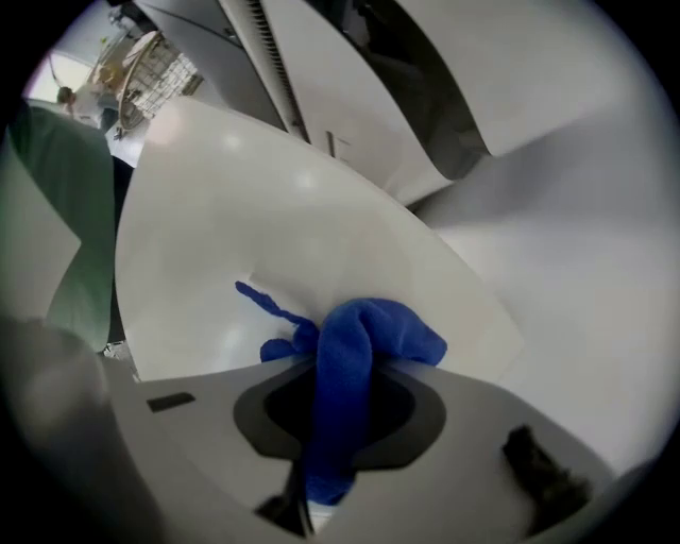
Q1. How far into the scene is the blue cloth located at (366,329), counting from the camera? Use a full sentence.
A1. From where the picture was taken, the blue cloth located at (366,329) is about 0.096 metres away.

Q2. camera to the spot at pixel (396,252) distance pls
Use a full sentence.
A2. The distance from the camera to the spot at pixel (396,252) comes out to 0.100 metres.

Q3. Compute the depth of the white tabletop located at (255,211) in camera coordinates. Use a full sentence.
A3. In camera coordinates, the white tabletop located at (255,211) has a depth of 0.096 metres.

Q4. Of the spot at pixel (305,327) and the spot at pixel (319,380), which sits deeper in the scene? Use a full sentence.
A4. Of the spot at pixel (305,327) and the spot at pixel (319,380), the one farther from the camera is the spot at pixel (305,327).

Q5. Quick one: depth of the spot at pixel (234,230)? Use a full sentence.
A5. The camera depth at the spot at pixel (234,230) is 0.099 metres.

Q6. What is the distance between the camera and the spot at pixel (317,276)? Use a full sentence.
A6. The depth of the spot at pixel (317,276) is 0.106 metres.

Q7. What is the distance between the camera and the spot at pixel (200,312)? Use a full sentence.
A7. The range from the camera to the spot at pixel (200,312) is 0.118 metres.

